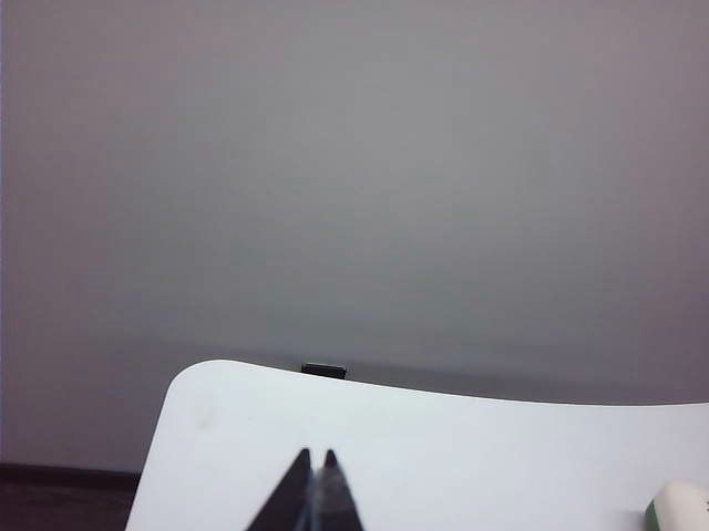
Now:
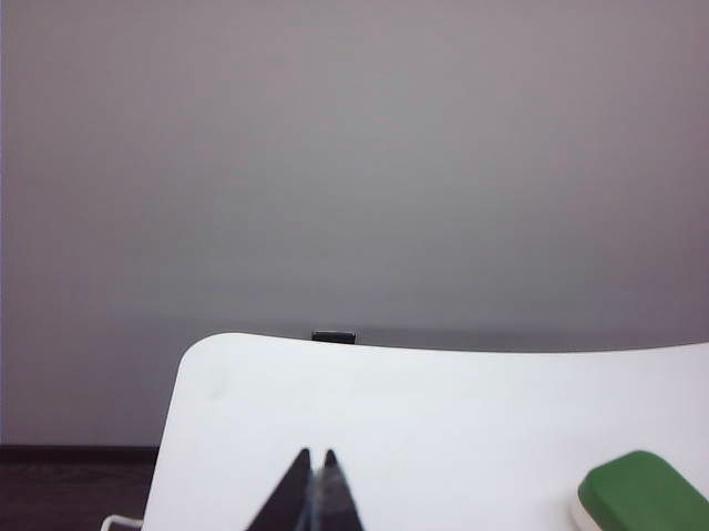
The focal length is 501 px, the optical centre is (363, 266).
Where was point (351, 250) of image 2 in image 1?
[350, 283]
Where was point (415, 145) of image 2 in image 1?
[423, 183]
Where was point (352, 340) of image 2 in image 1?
[343, 375]
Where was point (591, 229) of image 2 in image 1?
[590, 280]
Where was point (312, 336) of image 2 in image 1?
[302, 369]
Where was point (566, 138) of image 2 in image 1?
[571, 188]
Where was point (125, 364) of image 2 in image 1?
[106, 385]
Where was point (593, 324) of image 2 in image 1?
[588, 376]
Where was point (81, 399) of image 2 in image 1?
[56, 419]
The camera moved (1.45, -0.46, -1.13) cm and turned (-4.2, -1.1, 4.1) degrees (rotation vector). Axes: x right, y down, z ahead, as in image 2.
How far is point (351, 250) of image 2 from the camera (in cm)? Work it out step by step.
Same point in image 1: (350, 283)
Lens distortion: small
With the camera's turn undone = (350, 283) rotated by (4.2, 1.1, -4.1) degrees = (360, 247)
Shift in x = 360 − 351 = 9 px, too small to triangulate
Depth by eye ≈ 87.9 cm
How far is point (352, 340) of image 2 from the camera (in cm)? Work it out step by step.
Same point in image 1: (343, 375)
Lens distortion: small
With the camera's turn undone = (343, 375) rotated by (4.2, 1.1, -4.1) degrees = (359, 338)
Shift in x = 359 − 352 = 7 px, too small to triangulate
Depth by eye ≈ 99.3 cm
